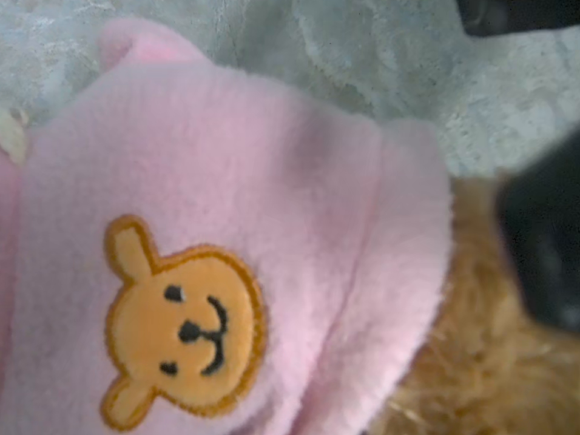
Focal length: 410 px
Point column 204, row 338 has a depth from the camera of 7.0 centimeters.
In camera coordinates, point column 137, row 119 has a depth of 7.5 centimeters.
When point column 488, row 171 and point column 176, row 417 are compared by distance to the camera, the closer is point column 176, row 417.
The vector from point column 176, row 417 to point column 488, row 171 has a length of 15.7 centimeters.
